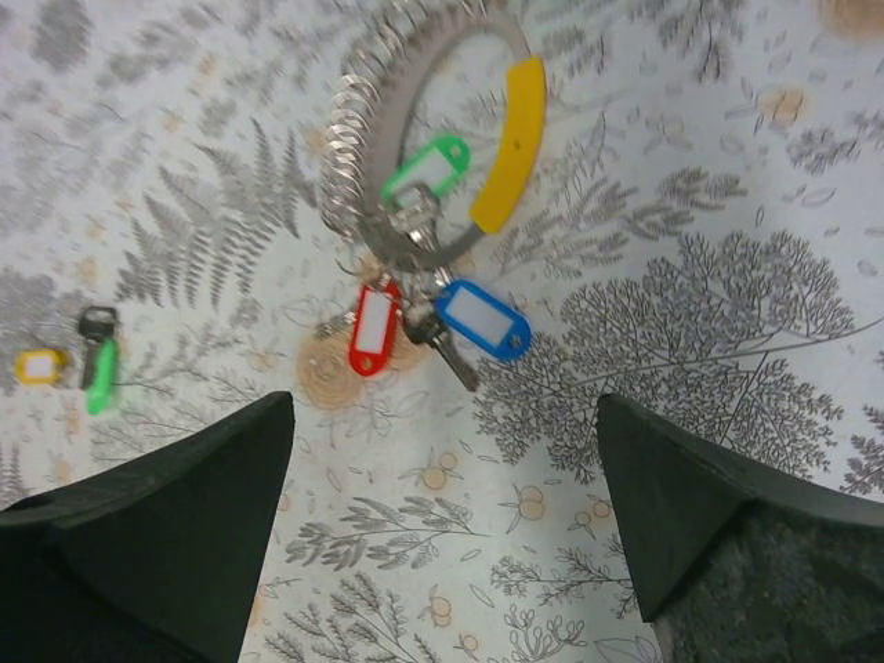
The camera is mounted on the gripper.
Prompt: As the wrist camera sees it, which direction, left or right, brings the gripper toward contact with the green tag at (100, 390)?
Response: Left

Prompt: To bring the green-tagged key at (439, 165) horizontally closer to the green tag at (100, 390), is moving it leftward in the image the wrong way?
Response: No

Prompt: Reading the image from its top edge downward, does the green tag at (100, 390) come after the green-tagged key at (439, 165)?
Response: Yes

